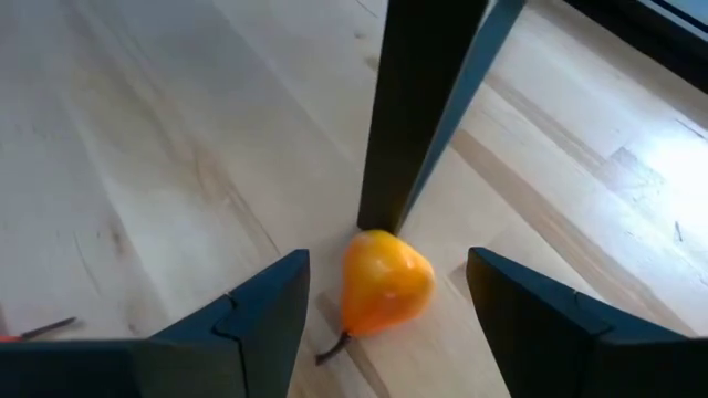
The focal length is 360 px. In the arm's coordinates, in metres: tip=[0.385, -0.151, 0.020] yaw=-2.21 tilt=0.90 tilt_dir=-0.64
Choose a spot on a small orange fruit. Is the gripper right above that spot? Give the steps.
Small orange fruit: pixel (385, 282)
Where the gripper would land: (395, 262)
Offset right in the image ≈ -0.003 m
Offset up in the image ≈ -0.006 m
Image right, in the arm's axes = (cos(yaw), sin(yaw)) = (cos(-2.21), sin(-2.21)) = (-0.597, -0.803)
Image up, in the arm's axes = (-sin(yaw), cos(yaw)) = (0.803, -0.597)
Move = offset right * image right + offset up * image up = -0.003 * (-0.597, -0.803) + (-0.006) * (0.803, -0.597) = (-0.003, 0.006) m
New position = tip + move = (0.385, -0.151) + (-0.003, 0.006) = (0.382, -0.145) m
Length of the move = sqrt((-0.003)^2 + 0.006^2) = 0.007 m
Lined up (within 0.02 m)? 0.007 < 0.02, so yes
